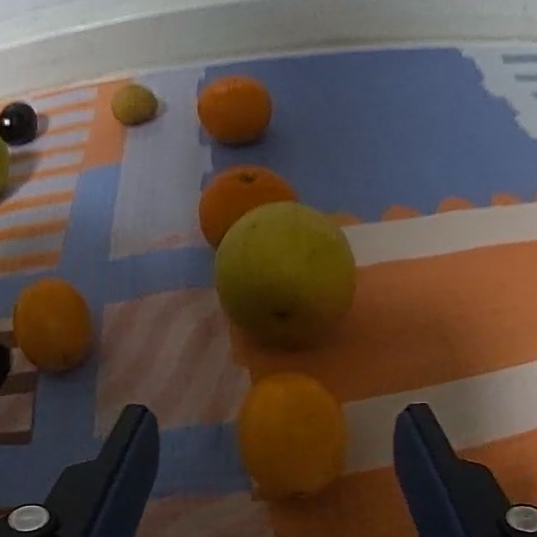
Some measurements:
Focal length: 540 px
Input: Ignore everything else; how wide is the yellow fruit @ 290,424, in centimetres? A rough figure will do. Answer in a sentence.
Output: The span of the yellow fruit @ 290,424 from edge to edge is 3 cm.
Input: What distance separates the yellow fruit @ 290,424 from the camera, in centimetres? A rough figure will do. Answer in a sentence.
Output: Looking through the camera, the yellow fruit @ 290,424 is about 14 cm away.
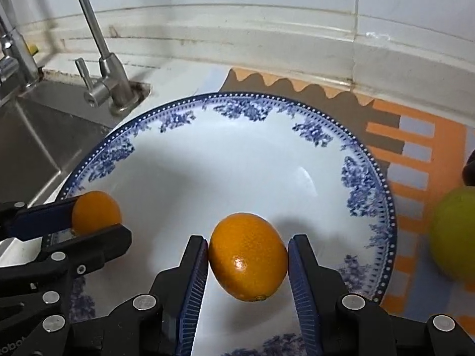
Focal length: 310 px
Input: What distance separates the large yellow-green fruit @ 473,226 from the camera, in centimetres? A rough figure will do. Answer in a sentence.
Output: Looking through the camera, the large yellow-green fruit @ 473,226 is about 11 cm away.
